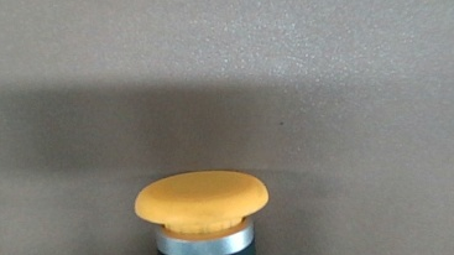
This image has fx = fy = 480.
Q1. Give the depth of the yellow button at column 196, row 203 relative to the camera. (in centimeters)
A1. That's 14.0 centimeters.

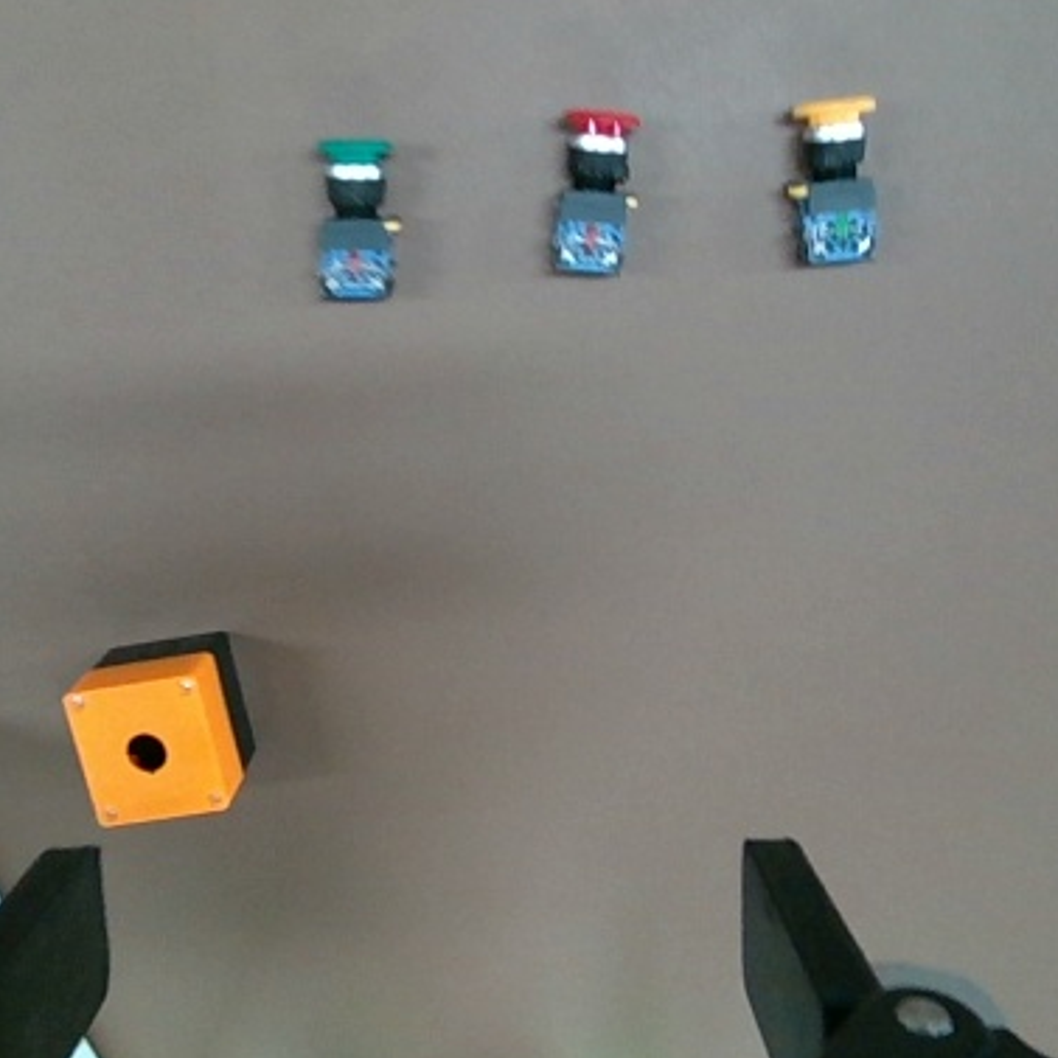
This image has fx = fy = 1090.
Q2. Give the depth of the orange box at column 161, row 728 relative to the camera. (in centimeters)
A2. That's 56.6 centimeters.

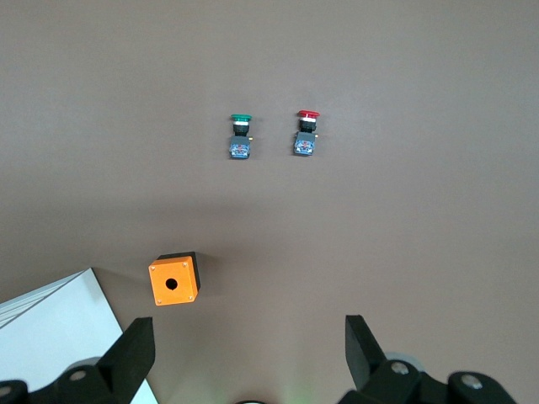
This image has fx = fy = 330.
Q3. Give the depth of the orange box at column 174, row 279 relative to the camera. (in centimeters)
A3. That's 60.4 centimeters.

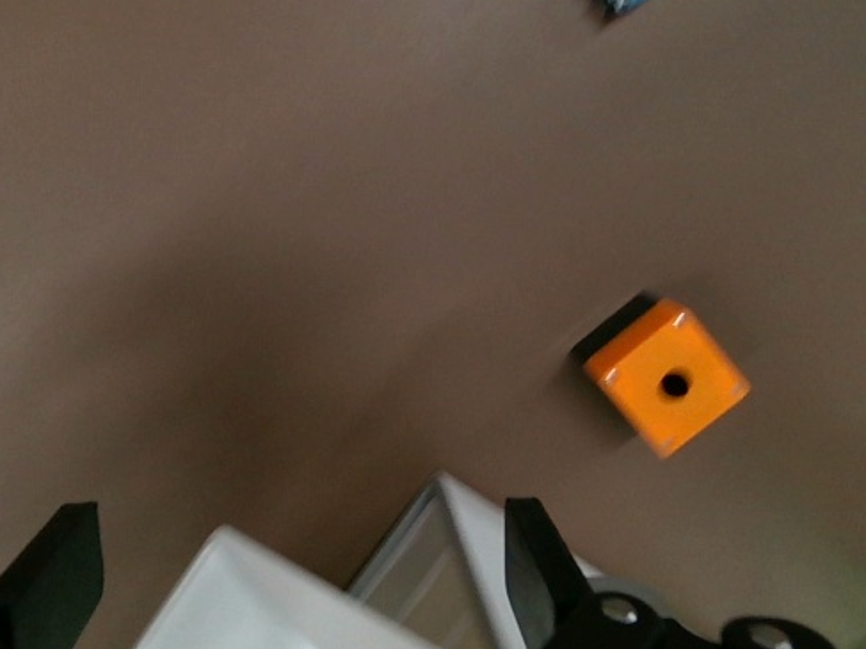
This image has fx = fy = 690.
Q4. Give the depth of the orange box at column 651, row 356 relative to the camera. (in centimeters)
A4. That's 46.5 centimeters.

